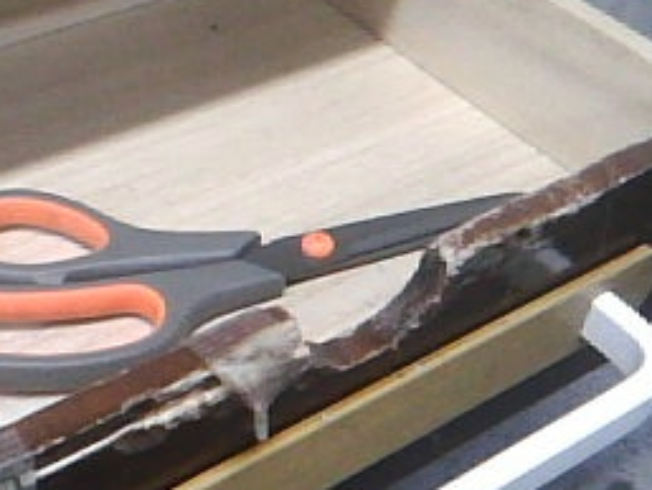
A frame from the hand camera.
Find the distance between the point at 584,450 and the camera. Report lengths in meters. 0.289
Distance from the point at 320,265 to the point at 589,222, in meters? 0.092
Depth comparison between the point at 589,222 and the point at 320,265: which is farther? point at 320,265
How far does the camera sit from the point at 460,351, in meters? 0.289
How far are the point at 409,417 and the point at 516,382 from each other, in meters? 0.037
